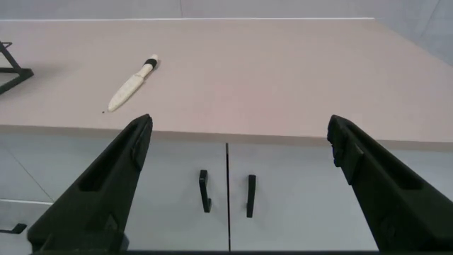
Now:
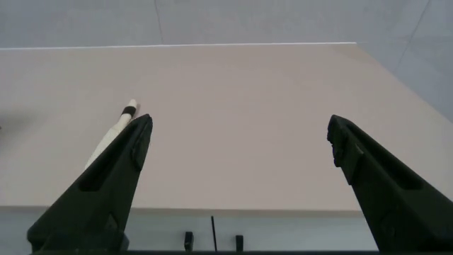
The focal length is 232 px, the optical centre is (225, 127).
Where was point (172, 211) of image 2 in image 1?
[189, 136]
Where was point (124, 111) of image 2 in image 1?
[146, 62]
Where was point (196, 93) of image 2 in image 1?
[214, 52]
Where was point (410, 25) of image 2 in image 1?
[429, 4]
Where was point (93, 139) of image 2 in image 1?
[117, 82]
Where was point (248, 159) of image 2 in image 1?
[262, 99]
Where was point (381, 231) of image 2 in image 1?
on the gripper
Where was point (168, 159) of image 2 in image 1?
[187, 97]
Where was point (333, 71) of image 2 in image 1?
[348, 38]
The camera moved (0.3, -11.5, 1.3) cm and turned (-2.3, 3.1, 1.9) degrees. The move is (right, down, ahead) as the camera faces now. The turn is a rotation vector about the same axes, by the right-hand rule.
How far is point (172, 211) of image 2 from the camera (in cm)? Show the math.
In image 1: (189, 136)
Lens distortion: small
With the camera's turn undone = (189, 136) rotated by (2.3, -3.1, -1.9) degrees = (176, 128)
Parallax in y = 128 - 211 = -83 px
Pixels from centre = 128 - 127 = 1 px
Depth = (focal length * move down - pixels from centre * move ahead) / parallax = (232 * (-11.5) - 1 * 1.3) / (-83) = (-2668 - 1.3) / (-83) = -2669.3 / (-83) = 32.2 cm
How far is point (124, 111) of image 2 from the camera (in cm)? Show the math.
In image 1: (146, 62)
Lens distortion: small
With the camera's turn undone = (146, 62) rotated by (2.3, -3.1, -1.9) degrees = (128, 53)
Parallax in y = 53 - 111 = -58 px
Pixels from centre = 53 - 127 = -74 px
Depth = (focal length * move down - pixels from centre * move ahead) / parallax = (232 * (-11.5) - (-74) * 1.3) / (-58) = (-2668 - (-96.2)) / (-58) = -2571.8 / (-58) = 44.3 cm
